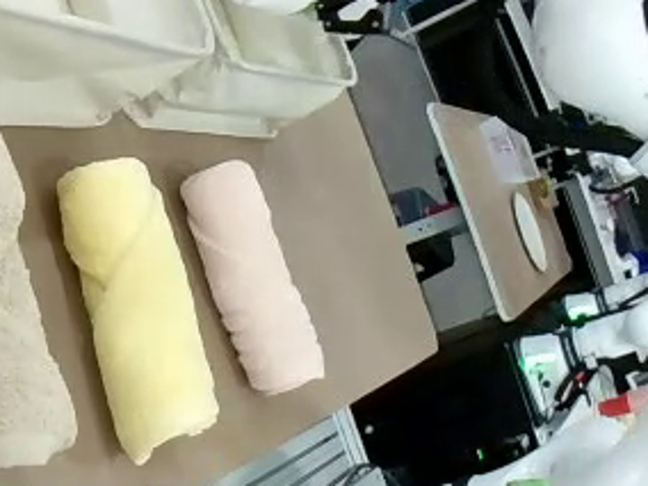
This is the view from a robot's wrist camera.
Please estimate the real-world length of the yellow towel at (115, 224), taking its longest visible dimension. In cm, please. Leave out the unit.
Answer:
20.4
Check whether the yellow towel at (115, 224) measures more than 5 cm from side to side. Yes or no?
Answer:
yes
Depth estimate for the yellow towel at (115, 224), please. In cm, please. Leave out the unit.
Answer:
58.5
